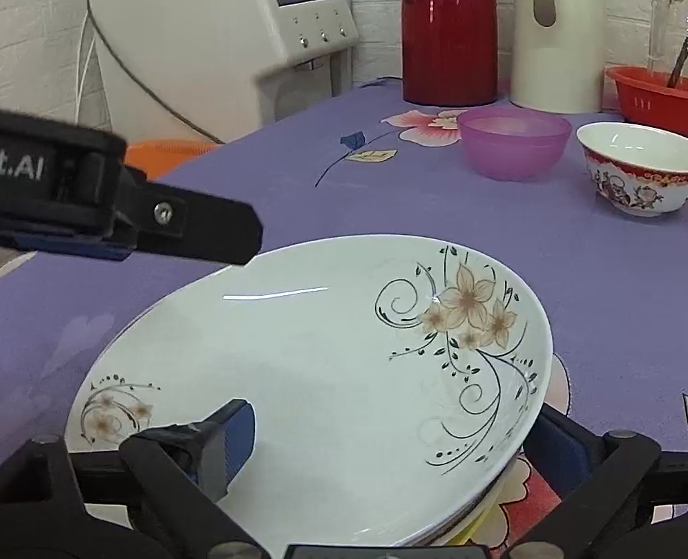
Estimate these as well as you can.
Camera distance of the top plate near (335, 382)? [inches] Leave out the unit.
6.5
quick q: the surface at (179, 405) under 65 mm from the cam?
no
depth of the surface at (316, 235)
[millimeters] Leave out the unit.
343
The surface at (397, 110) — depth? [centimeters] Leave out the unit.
62.0
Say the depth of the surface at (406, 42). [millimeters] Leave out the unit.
651
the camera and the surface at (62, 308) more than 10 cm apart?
yes
